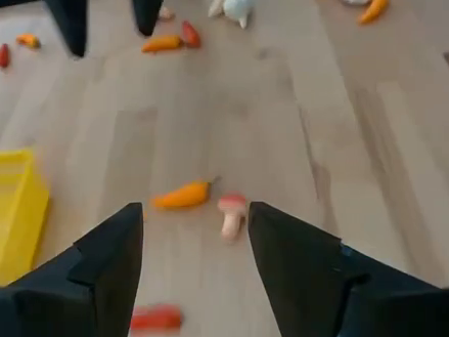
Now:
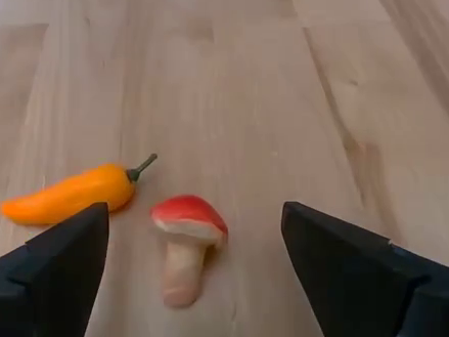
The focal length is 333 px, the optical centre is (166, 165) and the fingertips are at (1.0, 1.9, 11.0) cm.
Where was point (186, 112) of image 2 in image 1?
[233, 153]
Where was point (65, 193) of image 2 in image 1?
[180, 193]
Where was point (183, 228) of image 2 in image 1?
[231, 207]
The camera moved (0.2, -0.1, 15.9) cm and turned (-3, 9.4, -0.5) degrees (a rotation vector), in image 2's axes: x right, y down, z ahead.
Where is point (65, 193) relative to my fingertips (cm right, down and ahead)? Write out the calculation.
Match in image 1: (180, 193)
Lens distortion: small
With the camera's turn undone = (180, 193) rotated by (3, -9.4, 0.5) degrees = (125, 175)
Parallax in x = 125 - 65 = 60 px
Pixels from centre = 125 - 166 = -41 px
Depth = (focal length * move right - pixels from centre * move ahead) / parallax = (333 * 0.2 - (-41) * 15.9) / 60 = (66.6 - (-651.9)) / 60 = 718.5 / 60 = 12.0 cm
Right of the camera = (x - centre x) * depth / focal length = (65 - 166) * 12.0 / 333 = -3.6 cm
Down from the camera = (y - centre y) * depth / focal length = (193 - 165) * 12.0 / 333 = 1.0 cm
Offset = (right, down, depth) - fingertips = (-3.6, 1.0, 12.0) - (1.0, 1.9, 11.0) = (-4.6, -0.9, 1.0) cm
Between the fingers? maybe
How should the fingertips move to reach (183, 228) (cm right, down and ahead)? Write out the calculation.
Match in image 1: (231, 207)
Lens distortion: small
With the camera's turn undone = (231, 207) rotated by (3, -9.4, 0.5) degrees = (175, 189)
Parallax in y = 189 - 228 = -39 px
Pixels from centre = 189 - 165 = 24 px
Depth = (focal length * move down - pixels from centre * move ahead) / parallax = (333 * (-0.1) - 24 * 15.9) / (-39) = (-33.3 - 381.6) / (-39) = -414.9 / (-39) = 10.6 cm
Right of the camera = (x - centre x) * depth / focal length = (183 - 166) * 10.6 / 333 = 0.5 cm
Down from the camera = (y - centre y) * depth / focal length = (228 - 165) * 10.6 / 333 = 2.0 cm
Offset = (right, down, depth) - fingertips = (0.5, 2.0, 10.6) - (1.0, 1.9, 11.0) = (-0.5, 0.1, -0.4) cm
Between the fingers? yes
